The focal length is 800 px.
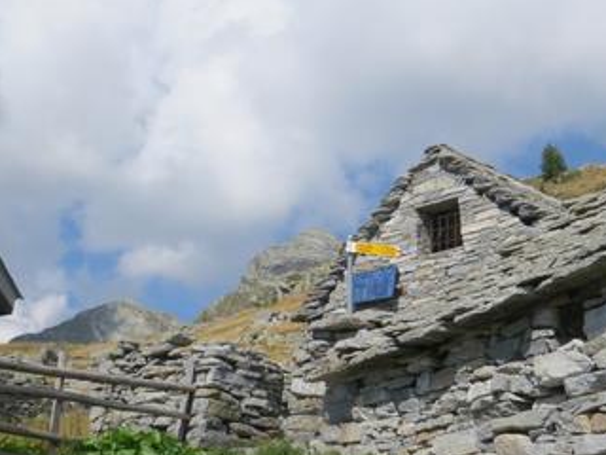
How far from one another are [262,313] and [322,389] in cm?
2685

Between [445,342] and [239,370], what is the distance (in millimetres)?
6369

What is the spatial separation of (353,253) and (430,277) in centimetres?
195

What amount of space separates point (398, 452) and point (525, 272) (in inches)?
129

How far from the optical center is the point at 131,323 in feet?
227

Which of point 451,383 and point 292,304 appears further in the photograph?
point 292,304

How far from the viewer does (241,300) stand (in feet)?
177

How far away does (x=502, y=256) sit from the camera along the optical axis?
10.0 m

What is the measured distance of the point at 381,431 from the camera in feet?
35.1

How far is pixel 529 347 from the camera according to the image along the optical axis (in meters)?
8.10

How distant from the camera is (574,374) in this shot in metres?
7.12

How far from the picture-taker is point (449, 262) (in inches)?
661

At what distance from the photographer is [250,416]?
49.4 ft

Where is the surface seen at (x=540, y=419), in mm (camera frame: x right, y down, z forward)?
(2137, 1737, 7258)

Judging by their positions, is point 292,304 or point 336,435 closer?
point 336,435

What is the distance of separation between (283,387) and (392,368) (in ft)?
18.5

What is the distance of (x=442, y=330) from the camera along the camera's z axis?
932 cm

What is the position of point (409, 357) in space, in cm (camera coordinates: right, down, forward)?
(138, 169, 1042)

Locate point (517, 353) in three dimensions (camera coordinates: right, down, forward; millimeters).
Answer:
(2211, 1306, 8331)

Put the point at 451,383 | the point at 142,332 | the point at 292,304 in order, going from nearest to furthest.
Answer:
1. the point at 451,383
2. the point at 292,304
3. the point at 142,332

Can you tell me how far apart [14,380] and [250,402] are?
8182 millimetres

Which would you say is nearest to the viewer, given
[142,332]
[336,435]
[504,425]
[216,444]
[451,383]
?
[504,425]

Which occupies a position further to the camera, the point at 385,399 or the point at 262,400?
the point at 262,400
